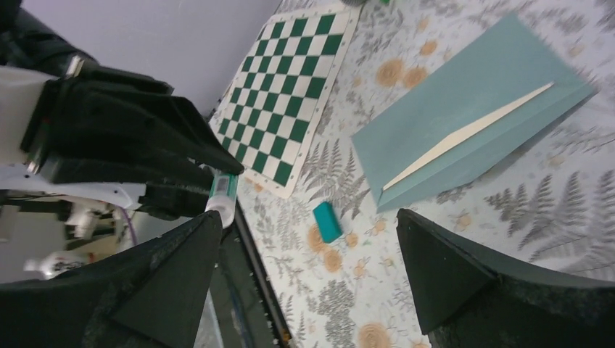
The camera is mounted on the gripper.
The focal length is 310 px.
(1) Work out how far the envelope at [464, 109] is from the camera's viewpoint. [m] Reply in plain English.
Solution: The envelope at [464, 109] sits 0.328 m from the camera.
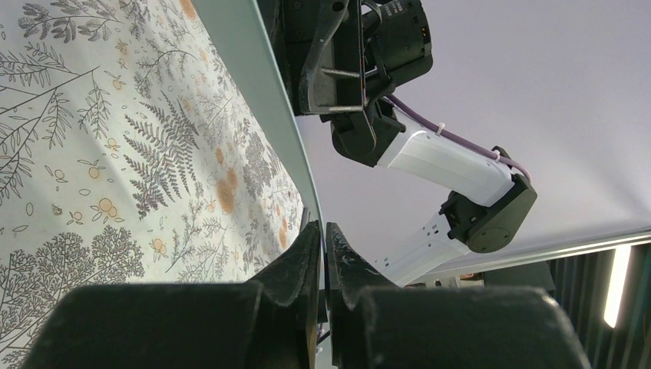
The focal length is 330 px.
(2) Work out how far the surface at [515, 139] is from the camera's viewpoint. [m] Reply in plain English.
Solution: The surface at [515, 139] sits 0.783 m from the camera.
